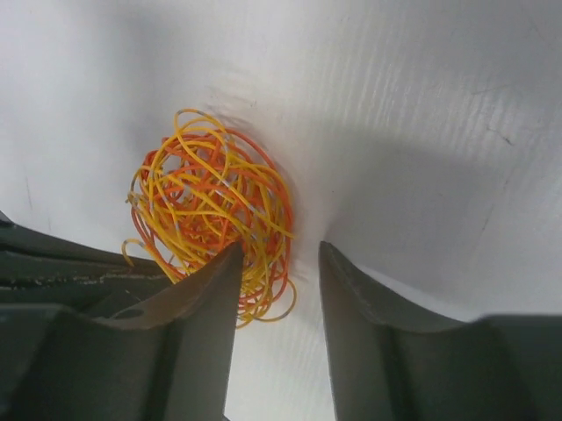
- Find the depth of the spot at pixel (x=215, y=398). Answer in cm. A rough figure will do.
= 9
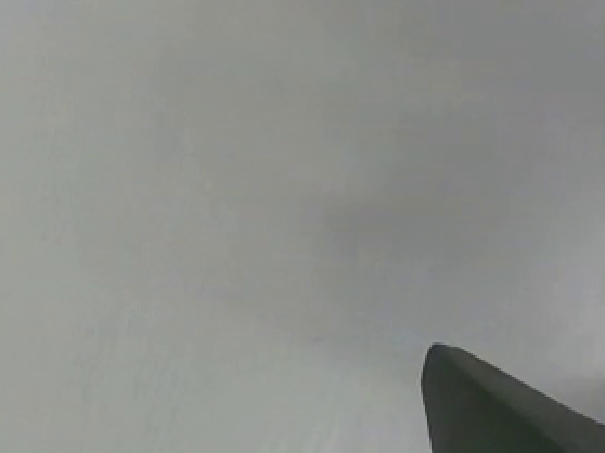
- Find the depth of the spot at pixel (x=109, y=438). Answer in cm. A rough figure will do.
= 37
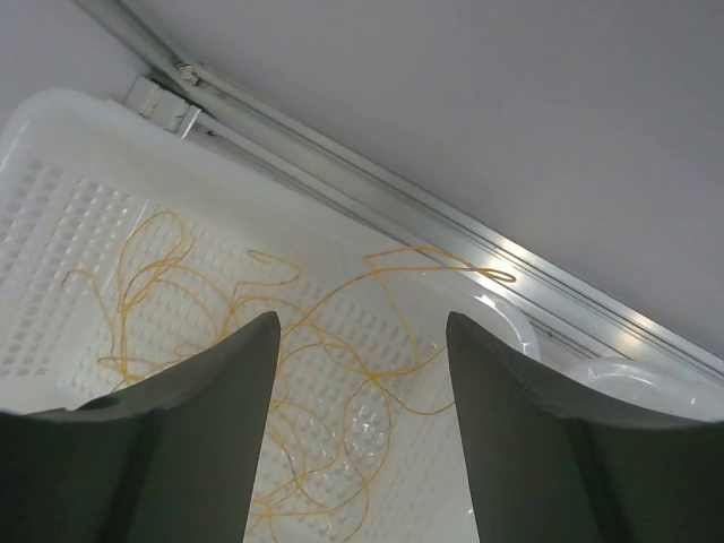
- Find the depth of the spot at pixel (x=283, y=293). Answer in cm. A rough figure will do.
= 35
